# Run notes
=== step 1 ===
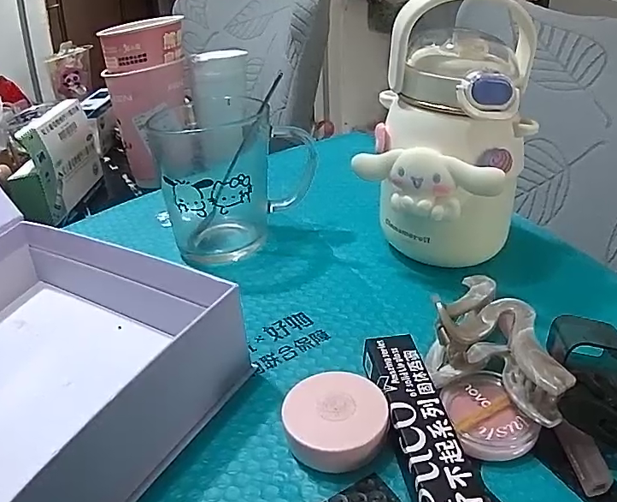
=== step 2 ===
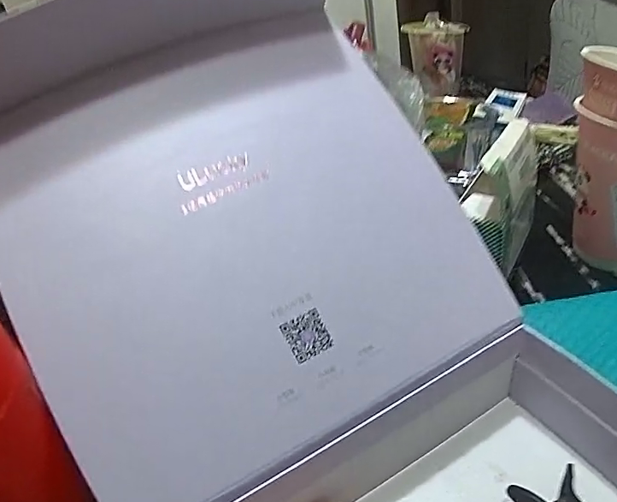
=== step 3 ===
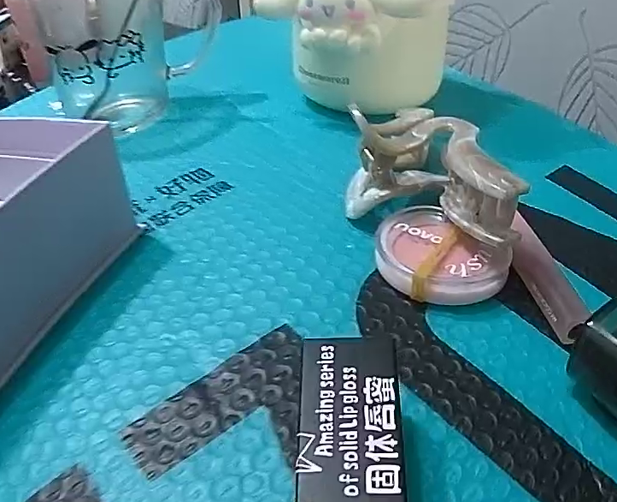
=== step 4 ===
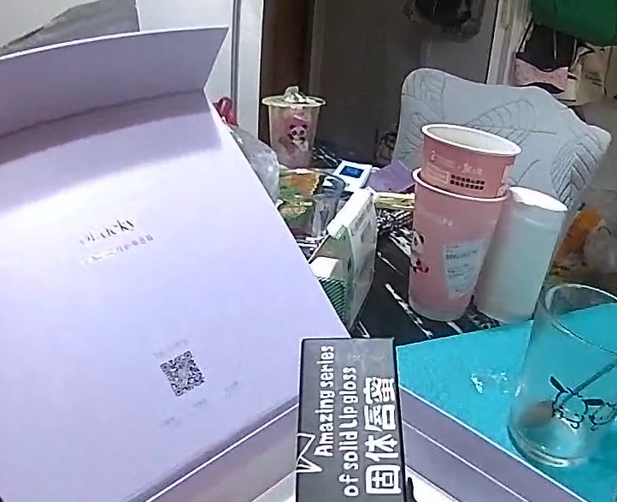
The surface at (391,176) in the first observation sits 32.9 cm from the camera.
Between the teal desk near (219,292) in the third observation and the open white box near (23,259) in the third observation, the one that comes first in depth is the open white box.
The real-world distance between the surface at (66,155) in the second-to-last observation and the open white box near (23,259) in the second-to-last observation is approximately 4.2 cm.
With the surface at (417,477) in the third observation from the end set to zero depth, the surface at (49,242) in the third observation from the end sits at -3.3 cm.
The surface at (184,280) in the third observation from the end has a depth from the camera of 22.1 cm.
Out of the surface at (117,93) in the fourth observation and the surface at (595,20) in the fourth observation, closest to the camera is the surface at (117,93) in the fourth observation.
